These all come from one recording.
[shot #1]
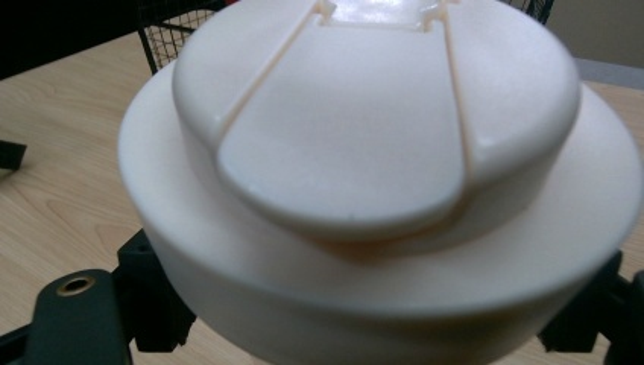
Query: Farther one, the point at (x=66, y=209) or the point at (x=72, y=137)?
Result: The point at (x=72, y=137).
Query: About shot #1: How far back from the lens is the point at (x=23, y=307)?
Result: 202 millimetres.
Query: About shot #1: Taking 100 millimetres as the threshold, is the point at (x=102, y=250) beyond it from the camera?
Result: Yes.
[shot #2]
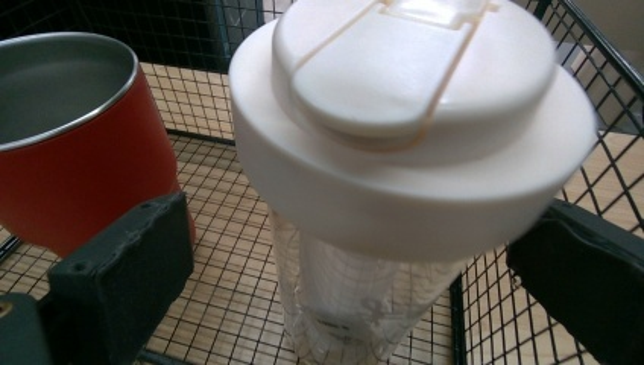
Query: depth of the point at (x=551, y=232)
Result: 70 millimetres.
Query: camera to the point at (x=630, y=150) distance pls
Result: 341 millimetres.
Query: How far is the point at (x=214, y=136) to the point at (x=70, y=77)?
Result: 155 millimetres.
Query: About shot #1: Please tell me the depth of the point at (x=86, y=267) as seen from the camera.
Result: 224 millimetres.
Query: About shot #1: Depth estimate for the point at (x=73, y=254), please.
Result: 231 millimetres.
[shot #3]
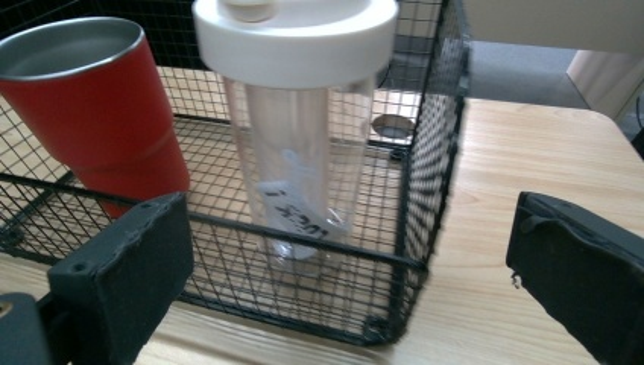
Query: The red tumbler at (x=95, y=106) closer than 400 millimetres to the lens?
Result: Yes.
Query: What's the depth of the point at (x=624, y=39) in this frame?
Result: 1341 millimetres.
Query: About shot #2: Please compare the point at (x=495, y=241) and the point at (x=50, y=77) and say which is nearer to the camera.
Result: The point at (x=495, y=241).
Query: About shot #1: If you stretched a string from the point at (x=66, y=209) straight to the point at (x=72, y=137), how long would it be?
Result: 109 millimetres.
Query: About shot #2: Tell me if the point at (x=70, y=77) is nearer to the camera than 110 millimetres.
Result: No.
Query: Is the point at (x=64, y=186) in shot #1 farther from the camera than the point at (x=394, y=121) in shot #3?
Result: No.
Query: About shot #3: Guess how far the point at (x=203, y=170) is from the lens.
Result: 322 millimetres.
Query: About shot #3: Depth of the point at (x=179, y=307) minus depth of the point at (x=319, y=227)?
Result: 41 millimetres.
